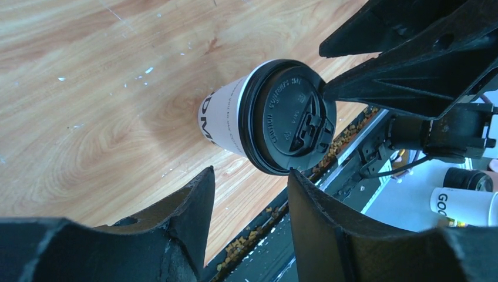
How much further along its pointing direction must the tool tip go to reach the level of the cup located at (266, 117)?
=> 41 mm.
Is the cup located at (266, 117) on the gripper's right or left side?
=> Right.
